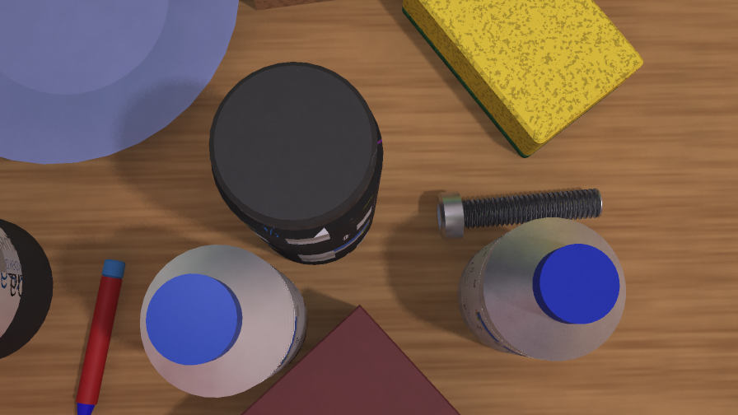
| depth separation the spot at column 561, row 274 to the bolt seen at column 512, row 209 | 4.4 inches |
| nearer of the bottle seen at column 221, row 321 and the pen seen at column 100, row 336 | The bottle |
| the spot at column 461, row 110 camera range | 17.4 inches |
